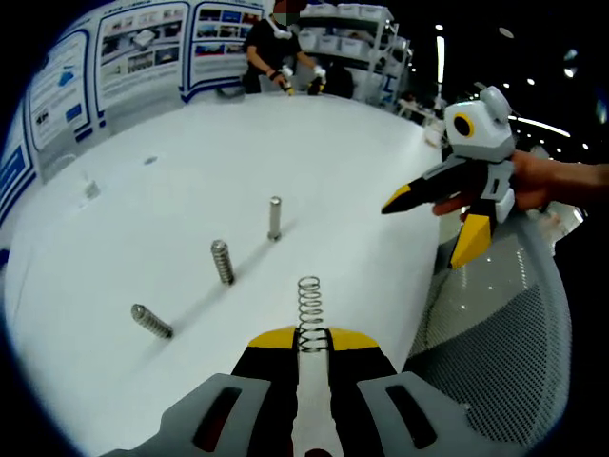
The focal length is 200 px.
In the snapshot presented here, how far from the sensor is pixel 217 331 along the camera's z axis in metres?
0.159

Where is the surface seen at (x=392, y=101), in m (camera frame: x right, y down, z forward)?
(1.510, -2.358, 2.817)

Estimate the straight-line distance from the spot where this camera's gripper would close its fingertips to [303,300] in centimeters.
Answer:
8.3

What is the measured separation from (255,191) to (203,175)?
11.6 cm

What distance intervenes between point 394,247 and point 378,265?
0.049 meters

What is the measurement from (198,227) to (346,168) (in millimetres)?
313

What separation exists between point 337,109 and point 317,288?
1.053 m

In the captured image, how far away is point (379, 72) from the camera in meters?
2.155

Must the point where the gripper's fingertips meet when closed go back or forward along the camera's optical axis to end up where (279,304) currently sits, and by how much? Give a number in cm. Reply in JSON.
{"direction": "forward", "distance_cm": 7.5}

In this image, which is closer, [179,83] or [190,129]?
[190,129]

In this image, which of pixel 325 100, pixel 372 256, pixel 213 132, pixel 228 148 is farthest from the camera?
pixel 325 100

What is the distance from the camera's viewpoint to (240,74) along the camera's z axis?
182.0 cm

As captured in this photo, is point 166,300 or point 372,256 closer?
point 166,300

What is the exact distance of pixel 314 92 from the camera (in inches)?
49.26

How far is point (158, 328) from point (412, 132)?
1255mm

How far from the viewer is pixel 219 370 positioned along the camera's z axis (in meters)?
0.134

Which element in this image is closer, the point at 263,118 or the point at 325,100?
the point at 263,118

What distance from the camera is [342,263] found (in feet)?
0.780

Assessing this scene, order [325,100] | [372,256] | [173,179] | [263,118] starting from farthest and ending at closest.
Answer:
1. [325,100]
2. [263,118]
3. [173,179]
4. [372,256]

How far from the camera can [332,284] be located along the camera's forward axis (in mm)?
216

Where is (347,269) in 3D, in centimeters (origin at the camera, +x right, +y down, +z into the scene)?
(4.7, 4.3, 23.2)

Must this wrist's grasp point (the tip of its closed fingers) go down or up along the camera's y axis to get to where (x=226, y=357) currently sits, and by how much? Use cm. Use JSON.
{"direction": "down", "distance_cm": 5.2}

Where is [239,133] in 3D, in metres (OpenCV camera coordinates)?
(-0.188, -0.274, 0.485)

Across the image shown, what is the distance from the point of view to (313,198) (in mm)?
319

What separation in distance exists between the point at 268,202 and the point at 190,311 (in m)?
0.189

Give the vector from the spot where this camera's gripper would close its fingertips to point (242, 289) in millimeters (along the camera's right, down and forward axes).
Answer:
(-71, 0, 79)

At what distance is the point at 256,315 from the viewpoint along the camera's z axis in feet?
0.586
